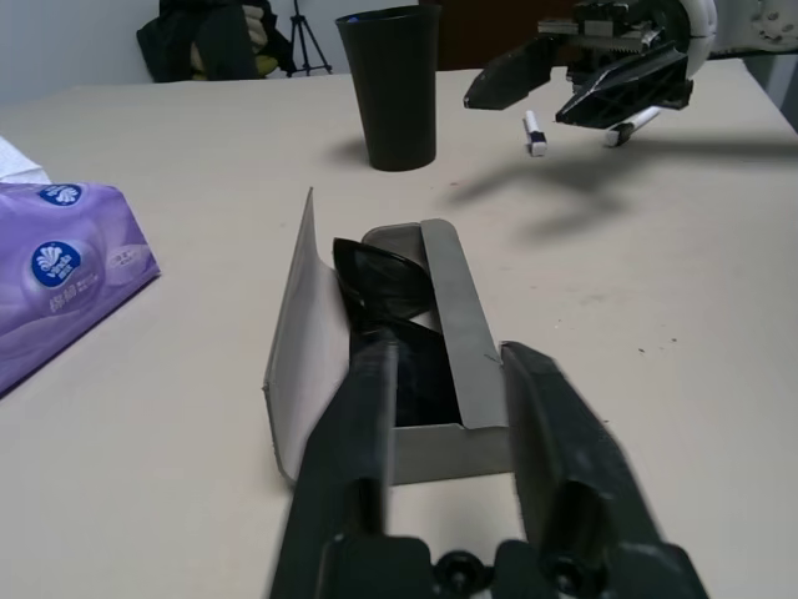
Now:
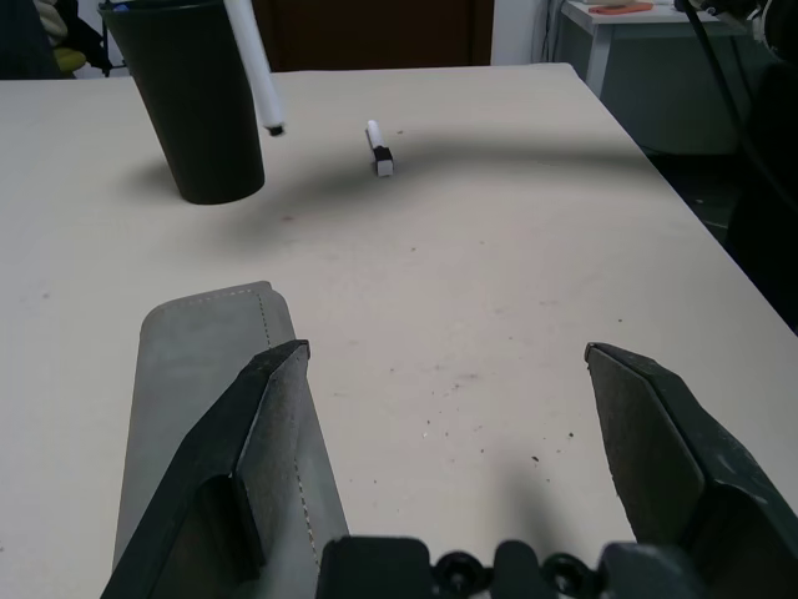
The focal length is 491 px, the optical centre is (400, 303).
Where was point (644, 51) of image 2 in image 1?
out of view
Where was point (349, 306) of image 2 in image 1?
[502, 246]
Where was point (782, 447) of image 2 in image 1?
out of view
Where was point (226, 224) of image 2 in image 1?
[405, 186]
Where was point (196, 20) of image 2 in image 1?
[404, 26]
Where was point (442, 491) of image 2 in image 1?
[564, 363]
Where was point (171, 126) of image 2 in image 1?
[372, 108]
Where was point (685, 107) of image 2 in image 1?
out of view
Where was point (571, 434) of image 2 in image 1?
[675, 343]
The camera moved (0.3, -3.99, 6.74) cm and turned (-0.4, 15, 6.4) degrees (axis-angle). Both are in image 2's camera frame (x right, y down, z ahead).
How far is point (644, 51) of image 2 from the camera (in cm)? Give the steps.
In image 1: out of view, so can't triangulate
Estimated depth ≈ 170.7 cm
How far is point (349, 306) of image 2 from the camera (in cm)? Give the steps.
In image 1: (502, 246)
Lens distortion: small
Corrected for the turn = (502, 246) rotated by (0.4, -15, -6.4) degrees = (365, 240)
Disparity in y = 240 - 306 = -66 px
Pixels from centre = 240 - 303 = -63 px
Depth = (focal length × move down - pixels from centre × move ahead) / disparity = (491 × (-3.99) - (-63) × 6.74) / (-66) = (-1959.09 - (-424.62)) / (-66) = -1534.47 / (-66) = 23.2 cm
